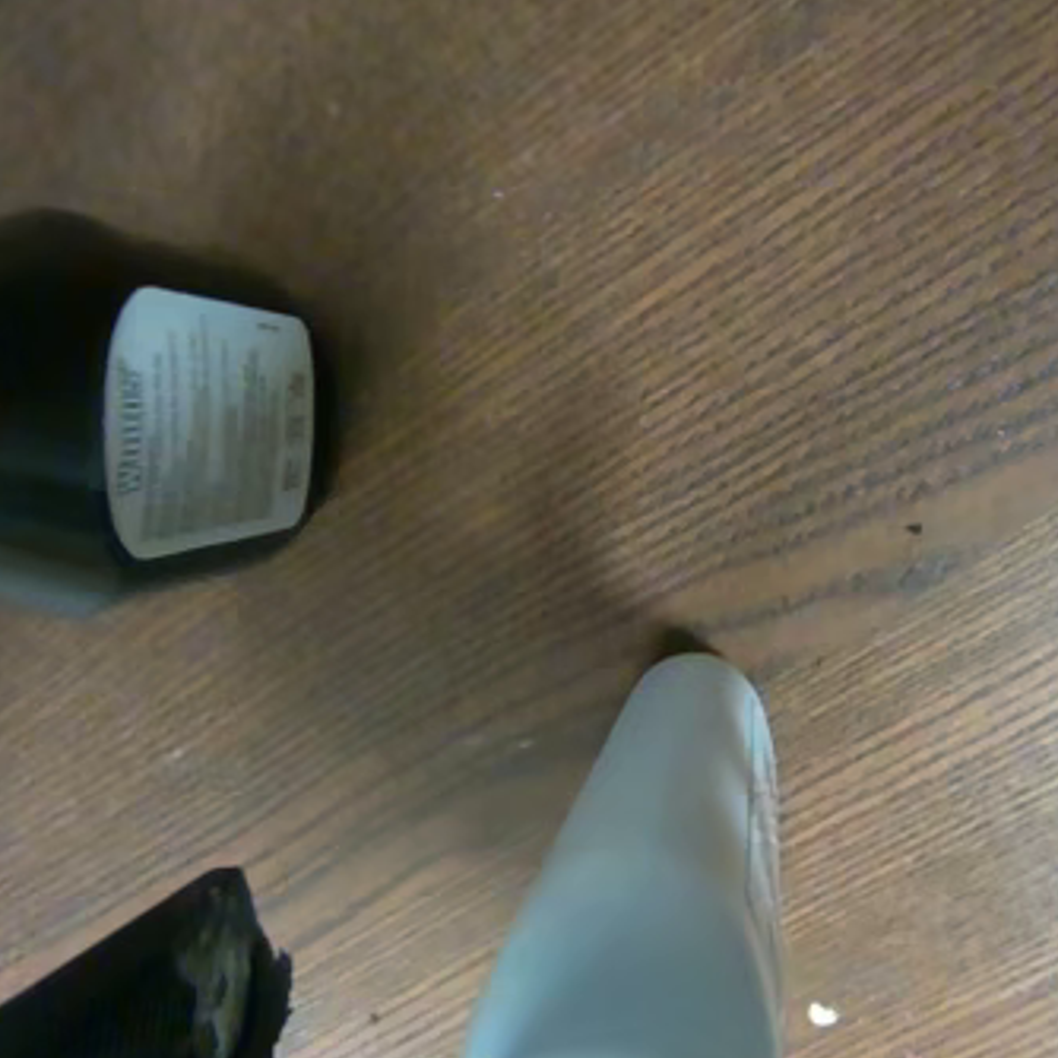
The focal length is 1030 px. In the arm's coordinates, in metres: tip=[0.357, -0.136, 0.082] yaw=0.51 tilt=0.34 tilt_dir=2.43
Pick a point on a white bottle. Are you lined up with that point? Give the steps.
White bottle: pixel (625, 1034)
Where the gripper would land: (631, 927)
Error right in the picture ≈ 0.001 m
Error up in the picture ≈ -0.004 m
Picture right, in the arm's axes = (cos(yaw), sin(yaw)) = (cos(0.51), sin(0.51)) = (0.873, 0.488)
Picture up, in the arm's axes = (-sin(yaw), cos(yaw)) = (-0.488, 0.873)
Move = error right × picture right + error up × picture up = 0.001 × (0.873, 0.488) + (-0.004) × (-0.488, 0.873) = (0.003, -0.003) m
Goal = tip + move = (0.357, -0.136) + (0.003, -0.003) = (0.360, -0.139) m
Length of the move = √(0.003² + (-0.003)²) = 0.004 m
Lined up (within 0.02 m)? 0.004 < 0.02, so yes
